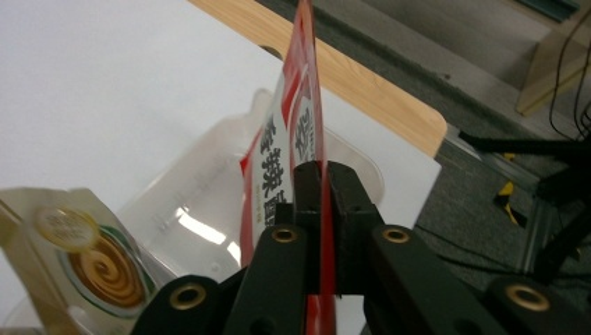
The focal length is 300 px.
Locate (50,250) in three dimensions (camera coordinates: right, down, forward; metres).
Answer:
(-0.084, 0.029, 0.103)

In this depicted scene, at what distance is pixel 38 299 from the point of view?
99 millimetres

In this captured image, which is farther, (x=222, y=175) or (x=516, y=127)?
(x=516, y=127)

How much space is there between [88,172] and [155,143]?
0.206ft

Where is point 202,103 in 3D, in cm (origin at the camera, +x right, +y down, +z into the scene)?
(-10.0, -6.8, 32.8)

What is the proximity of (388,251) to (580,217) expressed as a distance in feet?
3.735

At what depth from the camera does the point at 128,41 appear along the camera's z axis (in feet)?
1.151

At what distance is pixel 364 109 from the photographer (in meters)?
0.387

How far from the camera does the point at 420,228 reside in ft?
3.367

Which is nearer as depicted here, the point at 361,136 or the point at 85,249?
the point at 85,249

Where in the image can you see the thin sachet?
(300, 131)

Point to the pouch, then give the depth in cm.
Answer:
(91,263), 11.4 cm

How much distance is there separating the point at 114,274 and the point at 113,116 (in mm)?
234

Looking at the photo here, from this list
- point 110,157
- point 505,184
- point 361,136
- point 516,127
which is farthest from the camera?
point 516,127

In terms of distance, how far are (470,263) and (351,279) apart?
1128mm

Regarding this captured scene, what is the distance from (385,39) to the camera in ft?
4.501

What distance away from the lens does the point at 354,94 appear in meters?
0.396

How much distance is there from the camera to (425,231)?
102.4cm

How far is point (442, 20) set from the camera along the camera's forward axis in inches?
59.27
